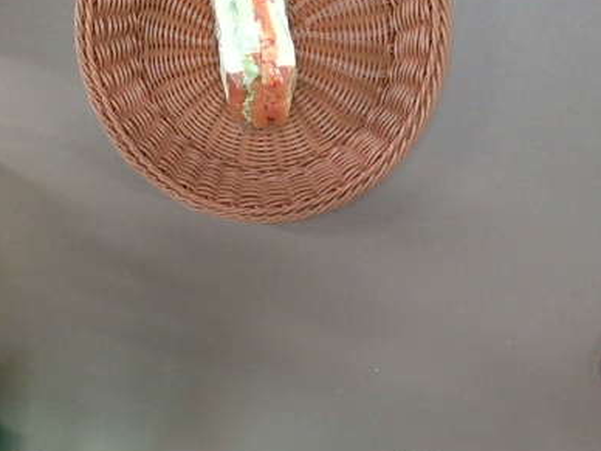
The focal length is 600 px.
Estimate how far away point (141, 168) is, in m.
0.509
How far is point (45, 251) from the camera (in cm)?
61.4
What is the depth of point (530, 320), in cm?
58.5
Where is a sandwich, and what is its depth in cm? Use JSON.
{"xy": [257, 58], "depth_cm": 40.4}
